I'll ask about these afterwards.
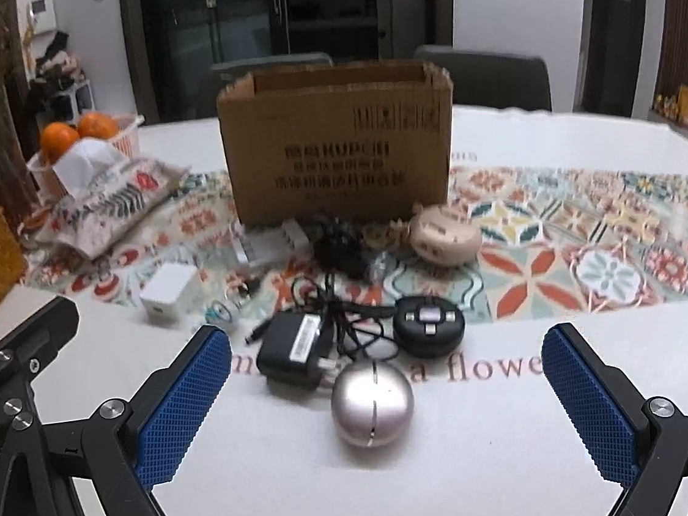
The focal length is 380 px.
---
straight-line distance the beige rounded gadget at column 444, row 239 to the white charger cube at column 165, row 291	254mm.
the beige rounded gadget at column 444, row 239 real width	69mm.
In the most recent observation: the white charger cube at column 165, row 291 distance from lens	290mm.
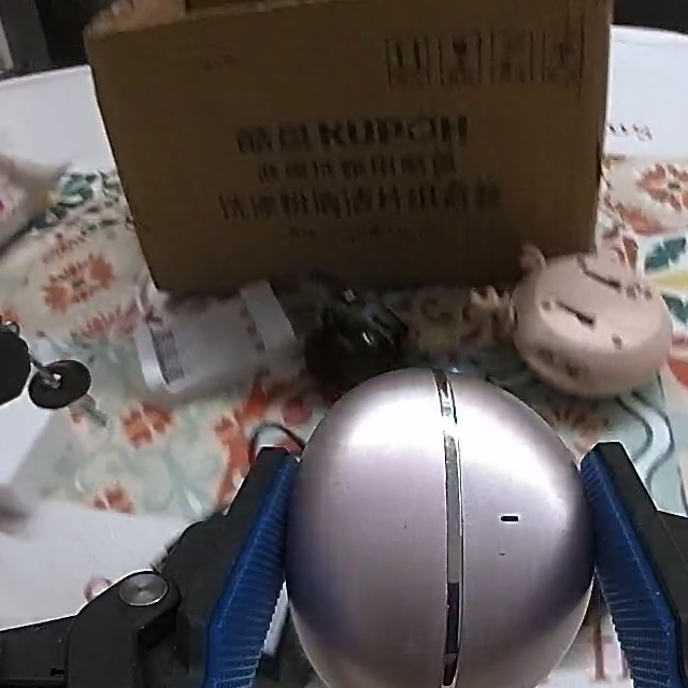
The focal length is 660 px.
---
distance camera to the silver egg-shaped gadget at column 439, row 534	93mm.
